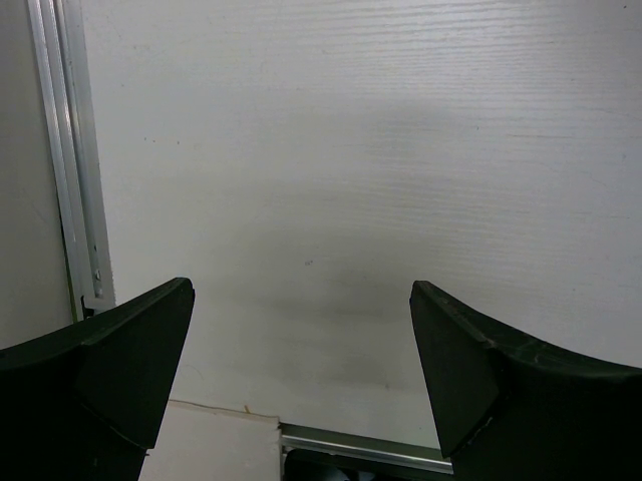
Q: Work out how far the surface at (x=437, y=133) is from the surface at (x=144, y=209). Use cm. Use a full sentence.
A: The actual distance between the surface at (x=437, y=133) and the surface at (x=144, y=209) is close to 20.2 centimetres.
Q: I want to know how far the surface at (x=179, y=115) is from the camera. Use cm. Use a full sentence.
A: The distance from the camera to the surface at (x=179, y=115) is 25.4 centimetres.
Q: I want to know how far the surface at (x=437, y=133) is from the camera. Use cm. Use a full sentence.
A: The surface at (x=437, y=133) has a depth from the camera of 22.5 centimetres.
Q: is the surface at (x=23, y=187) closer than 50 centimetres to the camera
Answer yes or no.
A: Yes.
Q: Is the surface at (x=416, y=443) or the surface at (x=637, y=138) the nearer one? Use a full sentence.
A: In the depth comparison of the surface at (x=416, y=443) and the surface at (x=637, y=138), the closer one is the surface at (x=637, y=138).
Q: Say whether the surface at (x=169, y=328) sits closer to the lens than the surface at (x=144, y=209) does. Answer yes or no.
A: Yes.
